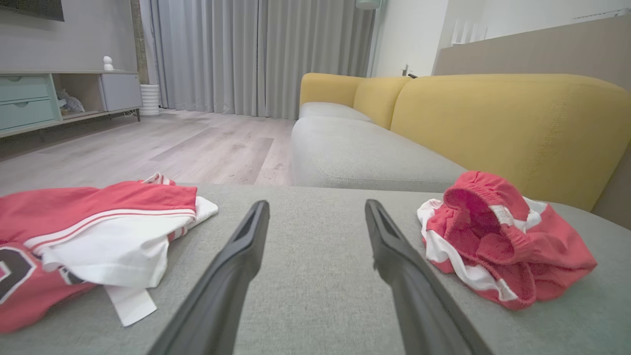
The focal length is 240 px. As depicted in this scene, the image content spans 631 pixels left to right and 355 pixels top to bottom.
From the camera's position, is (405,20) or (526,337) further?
(405,20)

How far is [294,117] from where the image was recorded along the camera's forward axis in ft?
12.022

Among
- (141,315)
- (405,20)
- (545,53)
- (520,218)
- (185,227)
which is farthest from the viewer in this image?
(405,20)

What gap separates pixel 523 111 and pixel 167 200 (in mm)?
931

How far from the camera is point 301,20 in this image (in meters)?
3.188

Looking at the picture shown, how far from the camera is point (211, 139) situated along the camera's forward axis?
7.113ft

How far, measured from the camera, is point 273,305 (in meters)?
0.216

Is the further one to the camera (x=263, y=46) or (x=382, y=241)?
(x=263, y=46)

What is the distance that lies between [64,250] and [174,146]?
192.2 cm

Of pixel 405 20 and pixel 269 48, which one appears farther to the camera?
pixel 269 48

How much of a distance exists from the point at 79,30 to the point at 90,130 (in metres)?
0.913

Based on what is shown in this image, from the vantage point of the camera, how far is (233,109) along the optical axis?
3.563 m

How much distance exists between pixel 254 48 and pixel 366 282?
3.745m

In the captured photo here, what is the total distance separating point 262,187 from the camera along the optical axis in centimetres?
45.5

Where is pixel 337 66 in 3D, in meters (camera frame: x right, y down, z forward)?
(0.317, -1.751, 3.449)

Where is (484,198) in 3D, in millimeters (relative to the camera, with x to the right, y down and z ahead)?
(167, 10, 235)

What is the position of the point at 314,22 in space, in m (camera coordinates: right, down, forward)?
(-0.022, -2.243, 3.208)

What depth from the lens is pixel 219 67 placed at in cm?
332.5

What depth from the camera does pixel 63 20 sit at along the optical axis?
1775 mm

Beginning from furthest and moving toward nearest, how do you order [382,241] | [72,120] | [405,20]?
1. [405,20]
2. [72,120]
3. [382,241]

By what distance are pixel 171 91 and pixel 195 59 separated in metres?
0.571

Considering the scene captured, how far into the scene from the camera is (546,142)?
64.0 centimetres

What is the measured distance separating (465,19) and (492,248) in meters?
2.005
